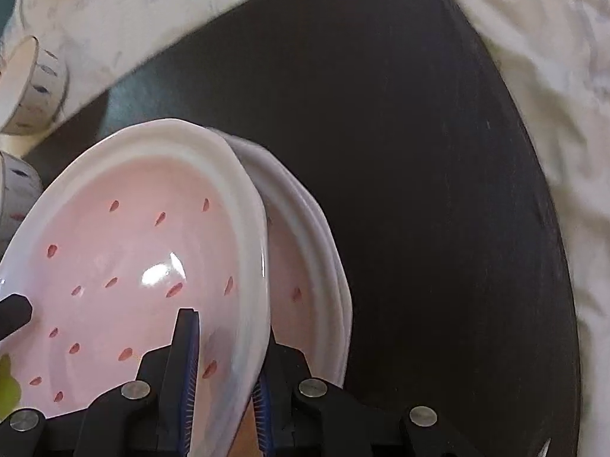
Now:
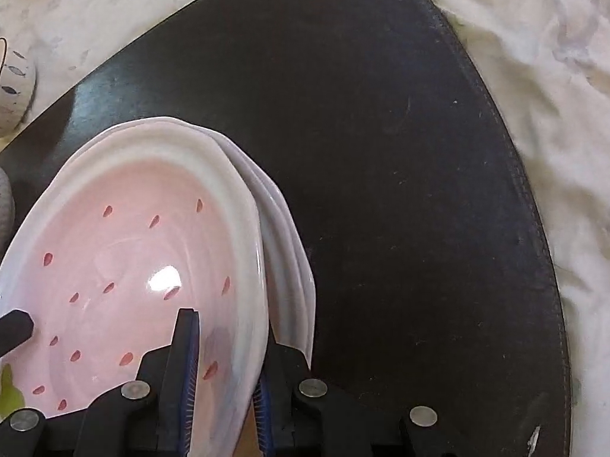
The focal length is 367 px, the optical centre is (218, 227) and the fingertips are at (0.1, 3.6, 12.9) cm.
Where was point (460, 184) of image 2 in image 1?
[487, 204]
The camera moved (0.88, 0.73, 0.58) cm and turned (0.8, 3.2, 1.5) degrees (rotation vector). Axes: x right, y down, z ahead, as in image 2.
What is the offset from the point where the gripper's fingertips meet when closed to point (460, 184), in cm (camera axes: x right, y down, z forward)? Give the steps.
Match in image 1: (487, 204)
Lens distortion: too large to triangulate
Depth: about 12.9 cm
Right of the camera: about 10.2 cm
Down from the camera: about -1.8 cm
Offset = (right, down, depth) - fingertips = (10.2, -1.8, 12.9) - (0.1, 3.6, 12.9) = (10.1, -5.4, 0.0) cm
Would closing now pinch that exact spot? no
